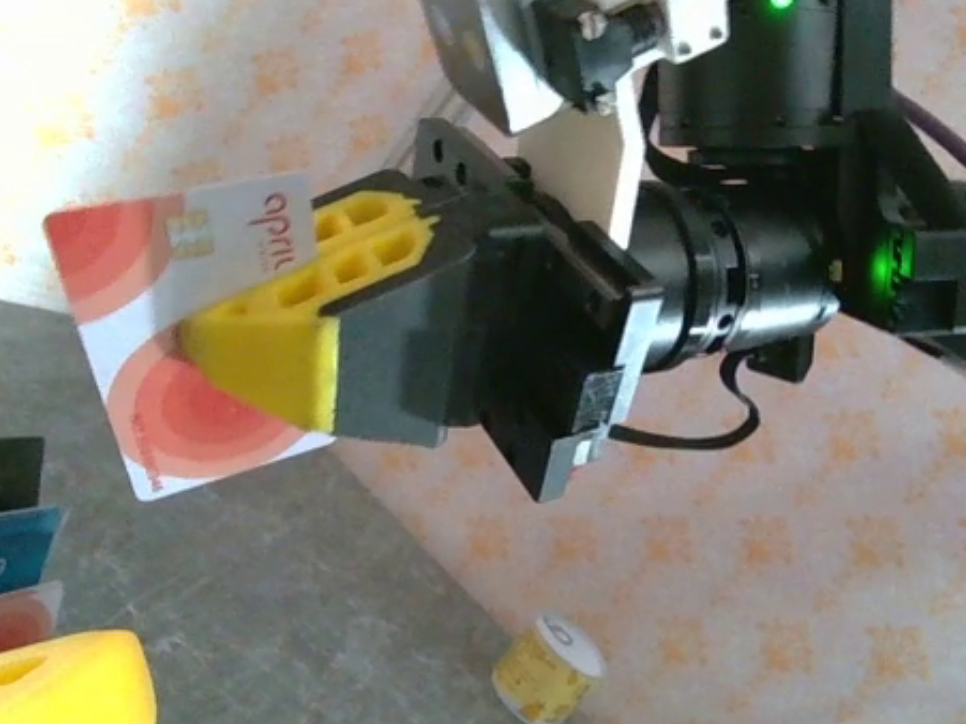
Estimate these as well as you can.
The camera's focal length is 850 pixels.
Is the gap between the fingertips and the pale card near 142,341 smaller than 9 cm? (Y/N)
N

